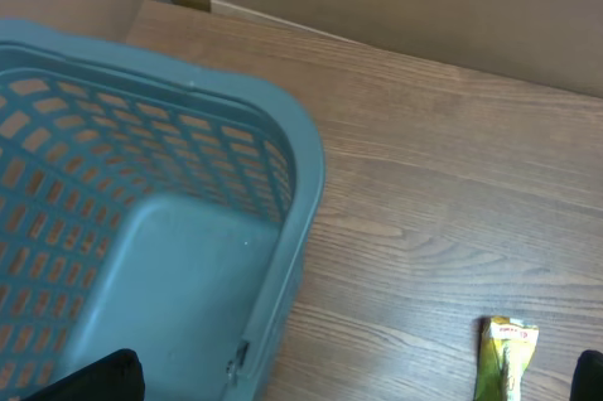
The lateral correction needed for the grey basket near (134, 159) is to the left.
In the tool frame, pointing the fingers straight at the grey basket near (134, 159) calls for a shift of 224 mm to the left and 50 mm down.
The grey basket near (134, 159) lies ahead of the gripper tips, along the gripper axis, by 339 mm.
